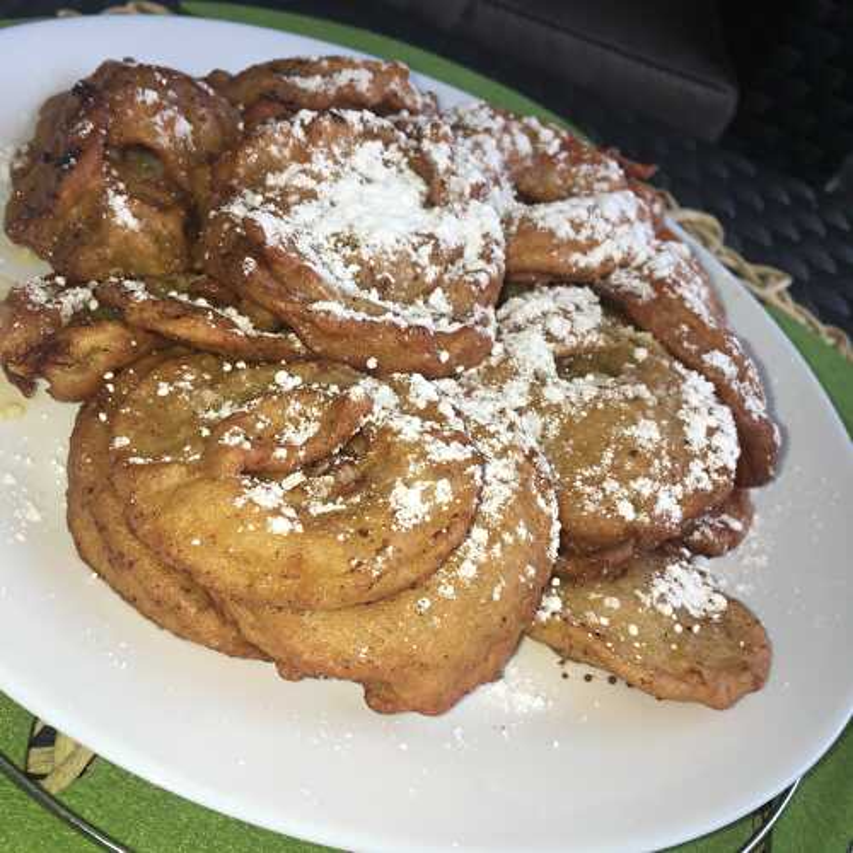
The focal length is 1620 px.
Question: Longest visible extent of the golden brown fritter at (x=278, y=509) (cm)? Roughly is fine. Leave out the unit.
Answer: 8

Question: Say how far the apple fritter at (x=659, y=630) is from the golden brown fritter at (x=278, y=509). [cm] Roughly is fine. Leave out the unit.
Answer: 10

